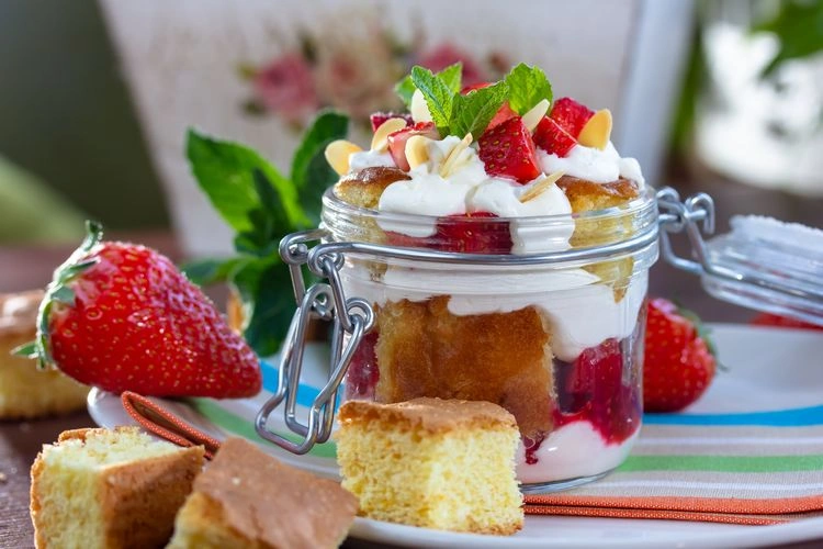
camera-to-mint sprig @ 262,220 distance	49.5 cm
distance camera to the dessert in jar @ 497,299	39.4 cm
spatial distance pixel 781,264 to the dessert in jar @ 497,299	10.4 cm
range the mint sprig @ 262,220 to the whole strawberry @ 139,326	6.6 cm
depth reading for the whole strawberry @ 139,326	44.1 cm
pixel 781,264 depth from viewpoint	46.3 cm
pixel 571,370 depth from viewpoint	40.3 cm
